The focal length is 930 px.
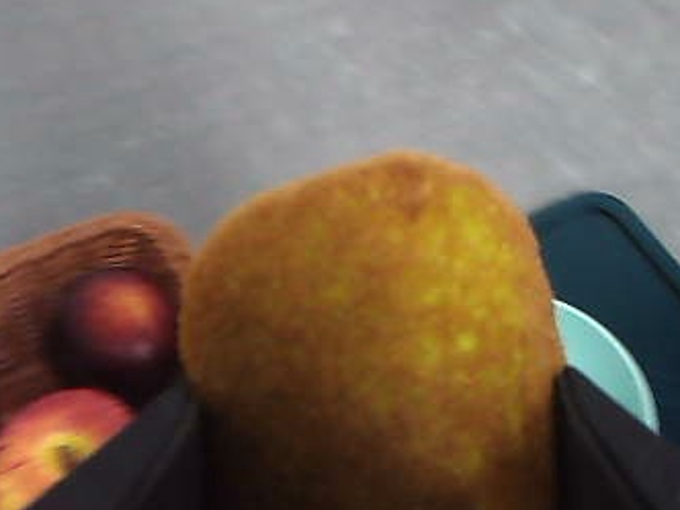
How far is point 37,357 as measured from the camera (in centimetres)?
47.5

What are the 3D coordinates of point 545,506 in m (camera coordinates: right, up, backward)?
(0.024, -0.029, -0.110)

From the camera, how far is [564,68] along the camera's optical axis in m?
0.64

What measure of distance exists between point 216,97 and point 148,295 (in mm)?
201

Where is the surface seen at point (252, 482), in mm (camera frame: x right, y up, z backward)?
(-10, -26, -109)

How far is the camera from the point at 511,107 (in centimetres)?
61.8

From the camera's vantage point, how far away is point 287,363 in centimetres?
10.7

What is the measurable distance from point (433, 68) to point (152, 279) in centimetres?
26.9

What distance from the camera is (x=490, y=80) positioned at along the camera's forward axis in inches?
24.79

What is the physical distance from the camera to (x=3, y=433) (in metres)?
0.40

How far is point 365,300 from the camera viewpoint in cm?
10.6

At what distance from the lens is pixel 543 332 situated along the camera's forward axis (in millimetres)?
115

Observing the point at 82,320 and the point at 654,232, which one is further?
the point at 654,232

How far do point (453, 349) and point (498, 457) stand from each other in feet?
0.04

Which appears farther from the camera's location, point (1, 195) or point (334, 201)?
point (1, 195)

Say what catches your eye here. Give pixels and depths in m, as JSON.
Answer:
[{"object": "orange-brown fruit", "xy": [375, 392], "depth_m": 0.104}]

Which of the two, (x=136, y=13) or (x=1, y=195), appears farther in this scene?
(x=136, y=13)

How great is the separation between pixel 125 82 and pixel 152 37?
0.04 metres
